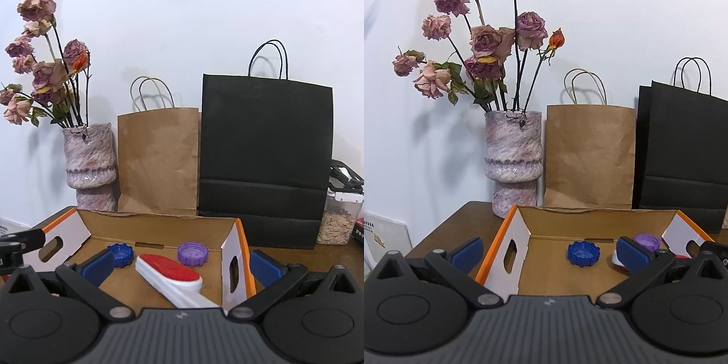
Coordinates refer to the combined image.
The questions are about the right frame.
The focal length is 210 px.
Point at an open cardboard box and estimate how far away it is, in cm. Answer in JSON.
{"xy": [596, 217], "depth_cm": 38.1}
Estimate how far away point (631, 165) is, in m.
0.439
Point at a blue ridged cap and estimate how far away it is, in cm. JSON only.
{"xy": [583, 253], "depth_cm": 32.3}
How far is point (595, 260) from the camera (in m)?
0.319
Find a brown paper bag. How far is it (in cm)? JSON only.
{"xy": [589, 157], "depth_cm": 45.0}
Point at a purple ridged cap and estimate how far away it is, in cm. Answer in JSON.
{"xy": [647, 241], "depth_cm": 35.0}
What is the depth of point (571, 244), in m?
0.346
